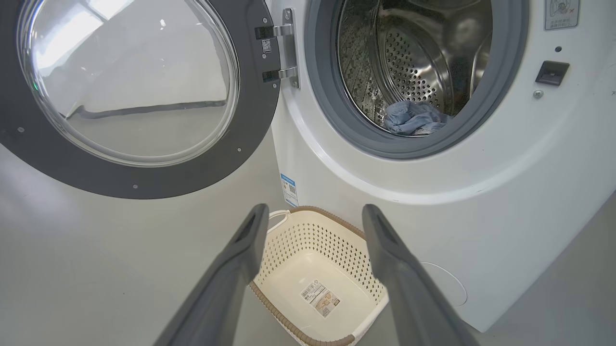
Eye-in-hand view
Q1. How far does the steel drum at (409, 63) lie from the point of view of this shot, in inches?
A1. 23 inches

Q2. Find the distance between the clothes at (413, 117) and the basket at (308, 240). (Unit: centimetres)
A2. 36 centimetres

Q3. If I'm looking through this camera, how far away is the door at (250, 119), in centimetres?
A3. 45 centimetres

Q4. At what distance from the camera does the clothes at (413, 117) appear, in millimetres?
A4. 423 millimetres

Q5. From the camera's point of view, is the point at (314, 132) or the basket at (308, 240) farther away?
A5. the basket at (308, 240)

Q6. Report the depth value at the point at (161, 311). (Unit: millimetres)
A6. 488 millimetres

